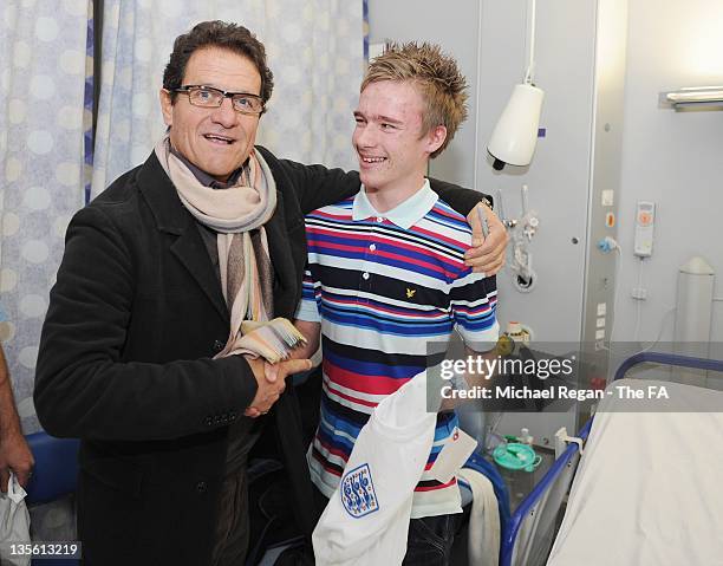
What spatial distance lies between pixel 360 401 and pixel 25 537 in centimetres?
103

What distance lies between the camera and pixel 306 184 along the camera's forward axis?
1.75 metres

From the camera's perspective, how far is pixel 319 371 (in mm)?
2127

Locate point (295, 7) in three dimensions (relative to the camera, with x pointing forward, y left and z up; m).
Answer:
(2.79, 0.27, 1.12)

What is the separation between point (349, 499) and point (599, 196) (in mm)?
2102

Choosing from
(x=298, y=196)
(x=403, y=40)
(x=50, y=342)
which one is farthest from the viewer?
(x=403, y=40)

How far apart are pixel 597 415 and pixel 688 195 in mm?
1305

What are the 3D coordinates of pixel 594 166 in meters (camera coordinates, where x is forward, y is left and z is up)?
(2.90, -0.99, 0.49)

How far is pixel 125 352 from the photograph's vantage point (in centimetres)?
131

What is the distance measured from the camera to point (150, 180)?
1375 millimetres

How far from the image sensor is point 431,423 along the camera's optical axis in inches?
54.7

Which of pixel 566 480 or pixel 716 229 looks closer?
pixel 566 480

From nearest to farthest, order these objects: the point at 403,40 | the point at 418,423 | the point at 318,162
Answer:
the point at 418,423, the point at 318,162, the point at 403,40

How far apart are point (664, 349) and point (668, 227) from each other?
1.88ft

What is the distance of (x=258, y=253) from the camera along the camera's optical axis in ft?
4.92

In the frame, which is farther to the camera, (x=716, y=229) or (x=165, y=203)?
(x=716, y=229)

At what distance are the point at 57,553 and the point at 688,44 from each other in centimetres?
314

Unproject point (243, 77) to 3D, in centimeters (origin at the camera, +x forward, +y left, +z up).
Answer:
(144, 25, 43)

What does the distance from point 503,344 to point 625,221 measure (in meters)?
0.90

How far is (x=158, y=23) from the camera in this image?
7.59 feet

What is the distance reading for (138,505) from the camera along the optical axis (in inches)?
54.9

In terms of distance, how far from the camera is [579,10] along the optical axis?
282cm
